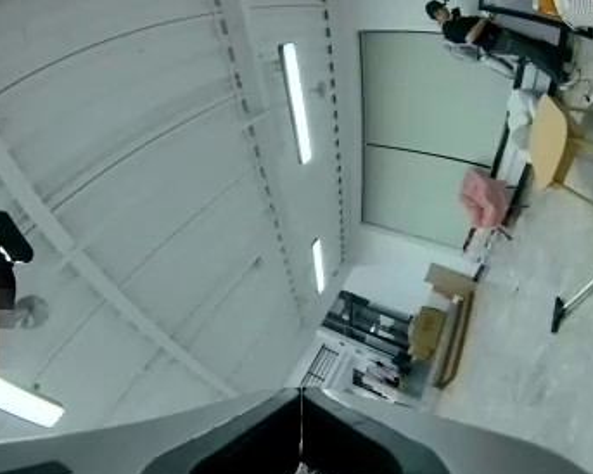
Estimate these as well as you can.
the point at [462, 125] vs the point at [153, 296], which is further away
point at [462, 125]
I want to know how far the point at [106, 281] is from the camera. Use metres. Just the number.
1.46
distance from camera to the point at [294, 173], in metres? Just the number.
3.39
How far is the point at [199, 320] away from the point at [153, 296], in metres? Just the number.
0.69
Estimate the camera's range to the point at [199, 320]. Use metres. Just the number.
2.53
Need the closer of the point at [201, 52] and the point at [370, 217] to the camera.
point at [201, 52]
